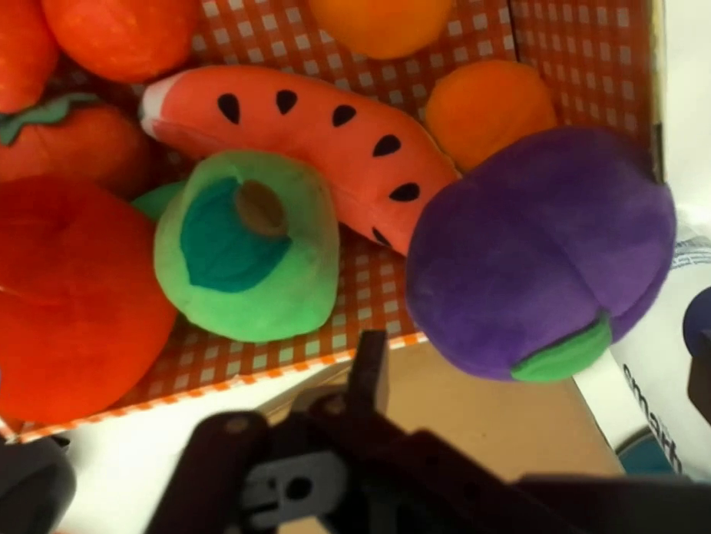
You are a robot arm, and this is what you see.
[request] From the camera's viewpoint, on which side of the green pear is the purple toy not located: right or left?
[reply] Left.
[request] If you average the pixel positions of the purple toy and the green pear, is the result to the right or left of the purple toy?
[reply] Left.
